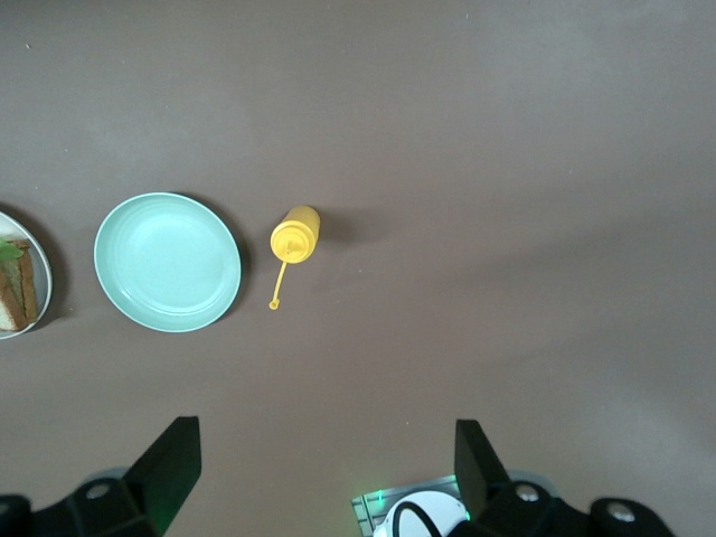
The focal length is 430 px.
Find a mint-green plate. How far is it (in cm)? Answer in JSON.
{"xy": [168, 262], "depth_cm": 61.0}
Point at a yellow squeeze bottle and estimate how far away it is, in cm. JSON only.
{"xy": [294, 237], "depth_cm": 45.7}
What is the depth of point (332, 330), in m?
0.651
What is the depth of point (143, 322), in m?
0.617
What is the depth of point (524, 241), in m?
0.616
